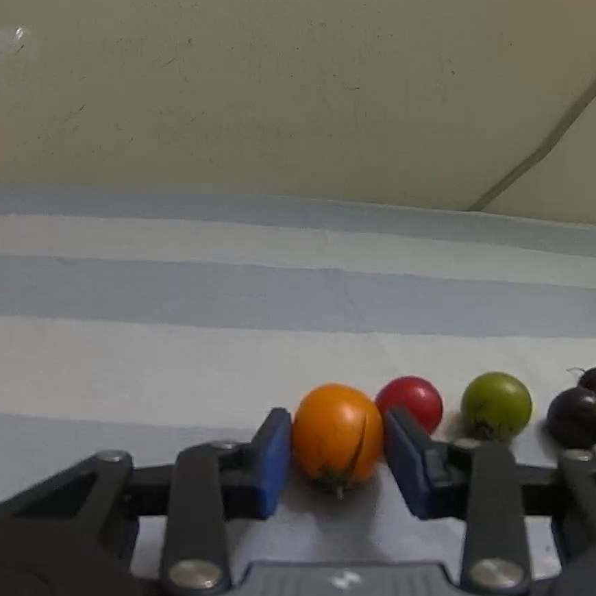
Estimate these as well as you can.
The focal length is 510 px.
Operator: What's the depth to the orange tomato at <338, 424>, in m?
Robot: Around 0.148 m
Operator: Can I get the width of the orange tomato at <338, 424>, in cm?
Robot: Around 2.9 cm
